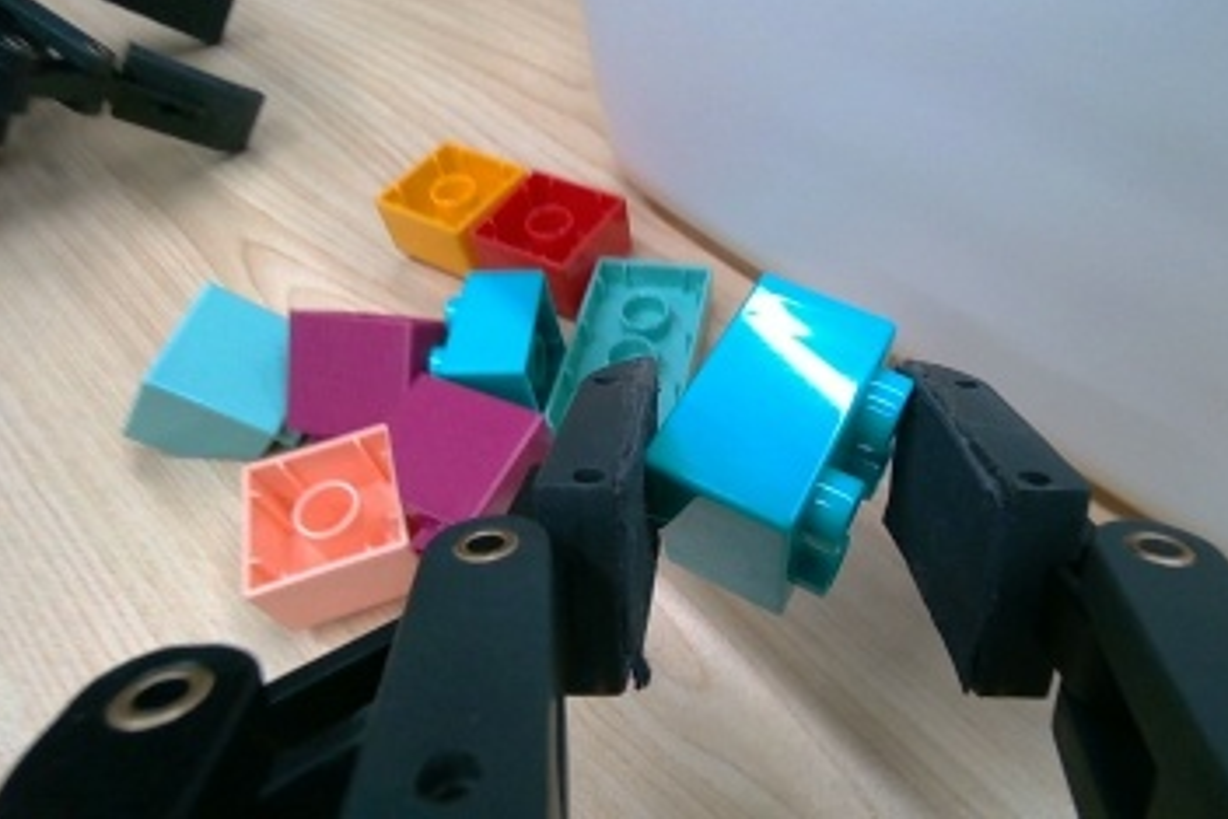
Hey, how wide's the glossy turquoise square brick at <498, 355>? Use m. Use a full sentence.
Measured across, the glossy turquoise square brick at <498, 355> comes to 0.032 metres.
Please report the distance between the lens and the glossy turquoise square brick at <498, 355>. Use m. Use a full sentence.
From where the picture was taken, the glossy turquoise square brick at <498, 355> is about 0.168 metres away.
What's the depth to the teal square toy brick at <215, 390>? Use m. Use a full sentence.
The teal square toy brick at <215, 390> has a depth from the camera of 0.175 metres.
Can you estimate how long the teal square toy brick at <215, 390> is? Use m. Use a full sentence.
Along its longest axis, the teal square toy brick at <215, 390> measures 0.040 metres.
